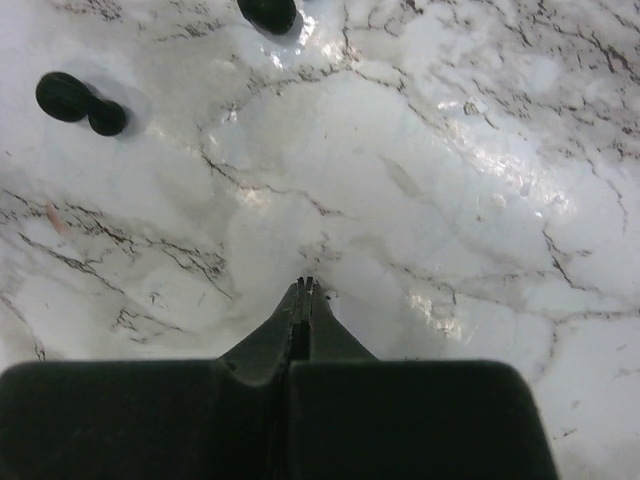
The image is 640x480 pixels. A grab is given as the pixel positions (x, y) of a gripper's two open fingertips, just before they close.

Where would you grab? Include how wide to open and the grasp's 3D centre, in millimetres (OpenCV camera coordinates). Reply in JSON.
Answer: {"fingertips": [[87, 158], [103, 50]], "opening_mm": 38, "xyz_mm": [-80, -48, 137]}

